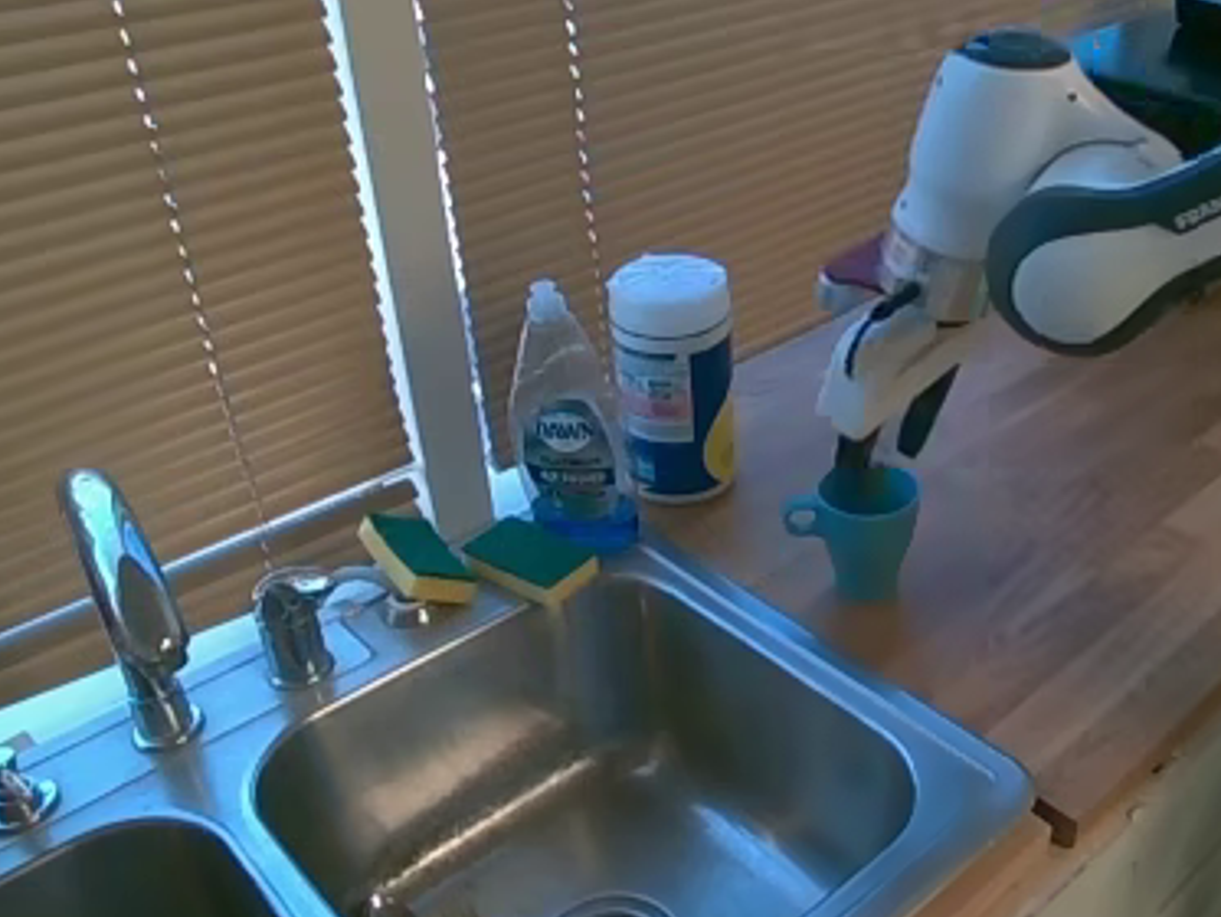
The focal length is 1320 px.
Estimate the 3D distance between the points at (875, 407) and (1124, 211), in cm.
23.3
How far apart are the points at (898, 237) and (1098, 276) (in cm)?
17.7
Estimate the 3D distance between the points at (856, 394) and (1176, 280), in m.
0.228
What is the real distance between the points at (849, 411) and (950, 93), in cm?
21.1
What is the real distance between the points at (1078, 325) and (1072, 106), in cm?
14.5
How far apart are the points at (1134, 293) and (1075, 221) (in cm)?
5.1
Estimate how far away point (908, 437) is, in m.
1.029
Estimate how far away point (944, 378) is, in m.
0.984
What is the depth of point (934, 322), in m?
0.881
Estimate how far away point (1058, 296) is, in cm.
72.5
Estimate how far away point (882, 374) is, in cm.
85.2
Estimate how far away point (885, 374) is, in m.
0.857
